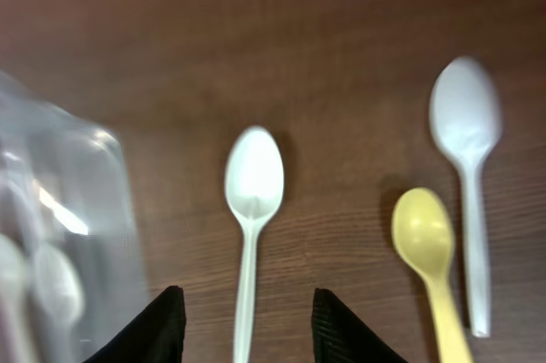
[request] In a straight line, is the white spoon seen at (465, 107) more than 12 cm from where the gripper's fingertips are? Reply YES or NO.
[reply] YES.
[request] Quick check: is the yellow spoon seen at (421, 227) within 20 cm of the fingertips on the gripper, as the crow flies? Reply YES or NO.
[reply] YES.
